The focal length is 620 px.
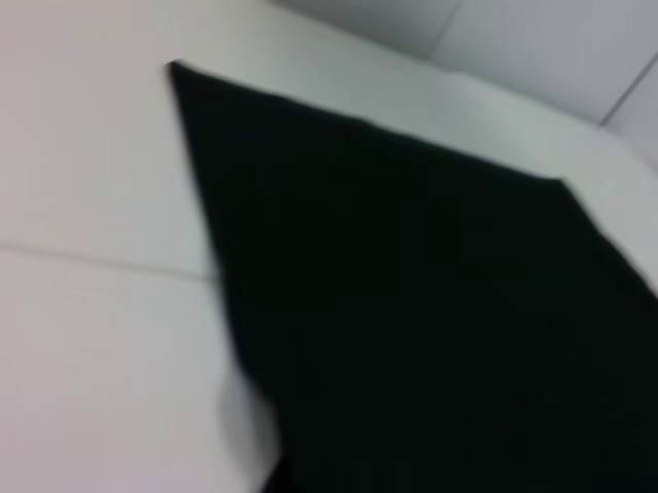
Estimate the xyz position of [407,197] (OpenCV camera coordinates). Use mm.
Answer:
(78, -48, 570)

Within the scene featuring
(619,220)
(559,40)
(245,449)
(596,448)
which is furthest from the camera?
(559,40)

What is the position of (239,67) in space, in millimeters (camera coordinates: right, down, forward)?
(-82, -182, 625)

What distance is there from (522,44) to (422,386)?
82.0 centimetres

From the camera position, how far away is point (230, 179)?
0.47 meters

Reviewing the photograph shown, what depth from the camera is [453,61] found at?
1.01 metres

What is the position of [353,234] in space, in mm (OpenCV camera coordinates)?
(24, -12, 481)

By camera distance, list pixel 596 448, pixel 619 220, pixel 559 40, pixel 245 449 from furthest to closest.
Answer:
pixel 559 40
pixel 619 220
pixel 596 448
pixel 245 449

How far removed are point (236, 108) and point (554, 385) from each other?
34.4 centimetres

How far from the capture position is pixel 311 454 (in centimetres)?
31.3

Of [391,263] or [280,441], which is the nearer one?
[280,441]

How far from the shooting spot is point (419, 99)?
2.629 ft

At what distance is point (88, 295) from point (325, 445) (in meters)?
0.15

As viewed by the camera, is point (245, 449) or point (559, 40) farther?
point (559, 40)

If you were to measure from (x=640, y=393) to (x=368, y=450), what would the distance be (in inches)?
10.99

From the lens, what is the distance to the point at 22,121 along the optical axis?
414mm

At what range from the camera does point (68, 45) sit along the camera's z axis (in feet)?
1.67

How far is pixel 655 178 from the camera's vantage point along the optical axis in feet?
3.29

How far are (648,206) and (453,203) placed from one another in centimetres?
42.9

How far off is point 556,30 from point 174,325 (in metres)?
0.92

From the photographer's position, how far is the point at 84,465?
268mm

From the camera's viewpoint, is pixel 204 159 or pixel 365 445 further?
pixel 204 159

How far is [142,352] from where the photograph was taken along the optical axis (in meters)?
0.32
